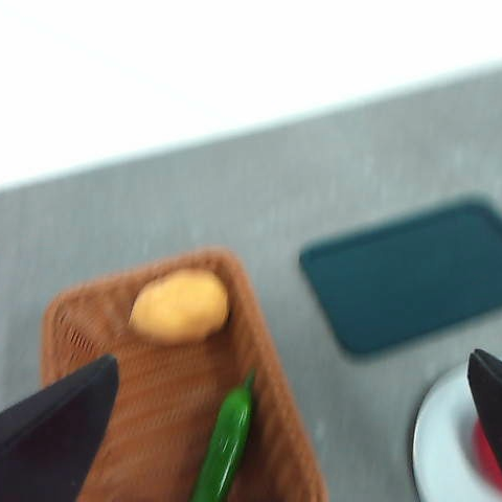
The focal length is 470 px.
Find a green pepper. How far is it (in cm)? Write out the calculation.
Pixel: (230, 433)
Edge pixels: (213, 433), (245, 443)
Size in pixels = sqrt((245 - 213)**2 + (443 - 433)**2) = 34 px
Physical size ~ 2.8 cm
Distance = focal length * physical size / size in pixels = 470 * 2.8 / 34 = 38.7 cm
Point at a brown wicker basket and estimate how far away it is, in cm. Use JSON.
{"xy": [173, 391], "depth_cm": 45.9}
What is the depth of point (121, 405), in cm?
45.2
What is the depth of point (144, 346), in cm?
49.3
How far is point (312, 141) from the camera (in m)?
0.741
